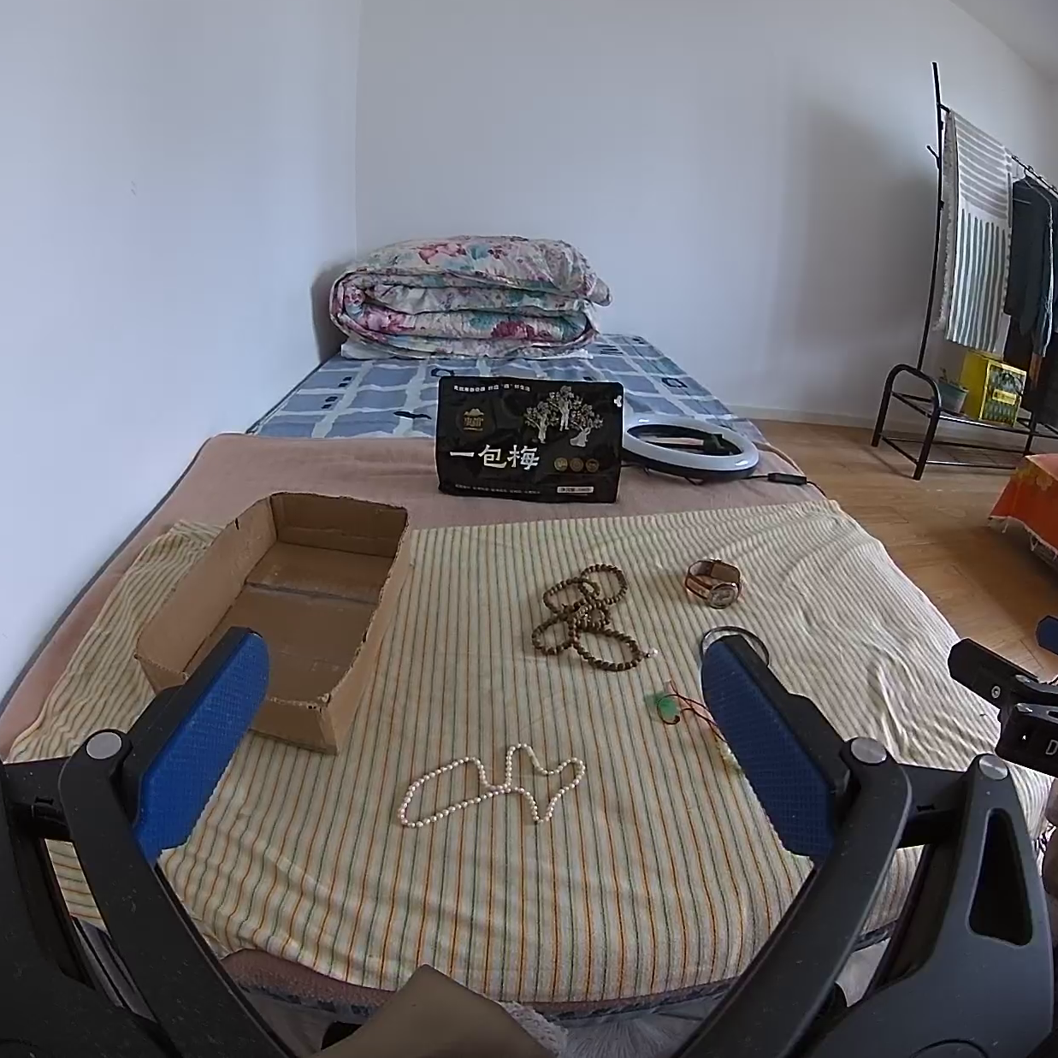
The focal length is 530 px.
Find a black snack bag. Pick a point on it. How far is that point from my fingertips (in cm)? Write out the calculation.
Where the fingertips would meet: at (478, 624), depth ≈ 13.1 cm
Black snack bag: at (518, 438), depth ≈ 66.3 cm
Ahead = object depth − fingertip depth = 66.3 − 13.1 = 53.2 cm
Right of the fingertips ≈ 4.9 cm
Down from the fingertips ≈ -9.6 cm
Straight-line distance = √(ahead² + right² + down²) = √(53.2² + 4.9² + (-9.6)²) = 54.3 cm
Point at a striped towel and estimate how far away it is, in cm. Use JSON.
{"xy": [656, 878], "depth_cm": 24.6}
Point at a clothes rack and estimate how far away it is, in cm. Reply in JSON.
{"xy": [927, 403], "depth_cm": 155.6}
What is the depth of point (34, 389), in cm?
38.8
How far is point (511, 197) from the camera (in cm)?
161.7
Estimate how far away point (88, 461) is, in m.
0.490
